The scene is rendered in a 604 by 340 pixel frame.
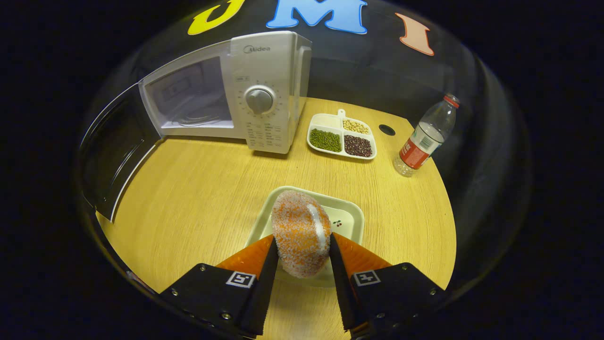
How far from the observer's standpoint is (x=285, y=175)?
262 millimetres

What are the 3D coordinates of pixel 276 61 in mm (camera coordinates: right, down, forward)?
(-31, -148, 128)

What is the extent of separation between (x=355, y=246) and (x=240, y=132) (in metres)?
0.285

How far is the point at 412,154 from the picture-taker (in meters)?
0.237

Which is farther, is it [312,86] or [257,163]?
[312,86]

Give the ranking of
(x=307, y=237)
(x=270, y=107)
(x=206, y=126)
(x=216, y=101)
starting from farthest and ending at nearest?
(x=216, y=101) → (x=206, y=126) → (x=270, y=107) → (x=307, y=237)

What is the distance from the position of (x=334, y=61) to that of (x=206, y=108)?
41.5 centimetres

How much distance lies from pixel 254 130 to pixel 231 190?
0.394 ft

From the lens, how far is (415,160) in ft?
0.782

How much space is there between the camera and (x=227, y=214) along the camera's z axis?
20.7 cm

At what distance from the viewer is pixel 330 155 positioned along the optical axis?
302 mm

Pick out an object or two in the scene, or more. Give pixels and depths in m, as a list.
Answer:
- food (302, 231): 0.121 m
- tabletop (198, 189): 0.227 m
- microwave (264, 94): 0.168 m
- divided dish (342, 134): 0.325 m
- bottle (424, 137): 0.194 m
- tray (347, 215): 0.220 m

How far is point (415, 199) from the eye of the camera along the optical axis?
24.4cm

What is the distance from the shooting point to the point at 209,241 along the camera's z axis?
0.174 metres

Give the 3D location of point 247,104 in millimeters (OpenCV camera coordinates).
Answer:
(-78, -111, 183)

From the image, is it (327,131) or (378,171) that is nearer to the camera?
(378,171)

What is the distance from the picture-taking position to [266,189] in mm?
242

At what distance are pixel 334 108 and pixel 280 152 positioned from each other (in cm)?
28.2
